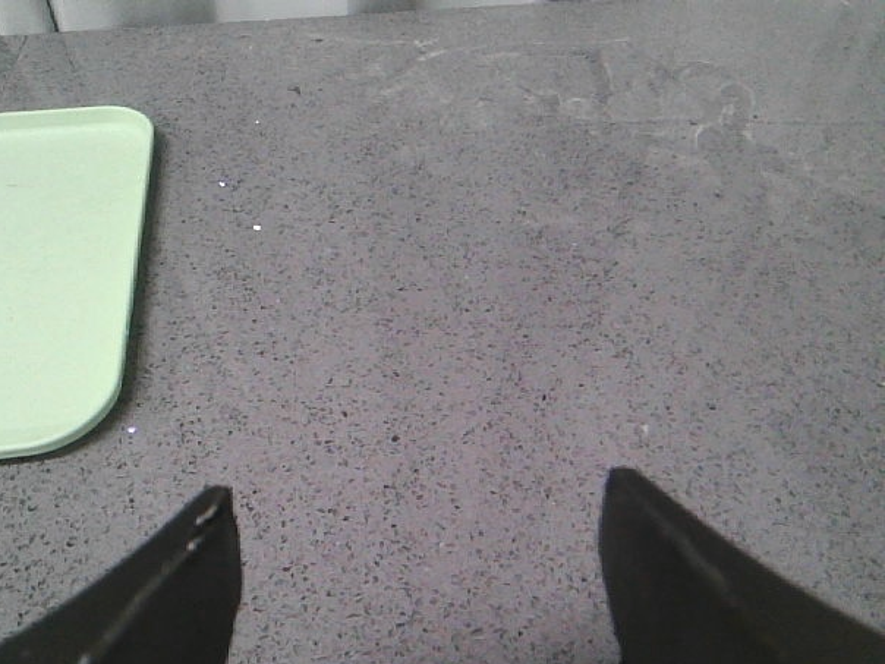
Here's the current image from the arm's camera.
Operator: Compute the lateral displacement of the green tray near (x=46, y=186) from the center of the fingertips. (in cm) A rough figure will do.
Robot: left by 23 centimeters
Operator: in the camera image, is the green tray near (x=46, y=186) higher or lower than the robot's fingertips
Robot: higher
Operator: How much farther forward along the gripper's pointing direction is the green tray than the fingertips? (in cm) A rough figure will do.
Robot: approx. 34 centimeters
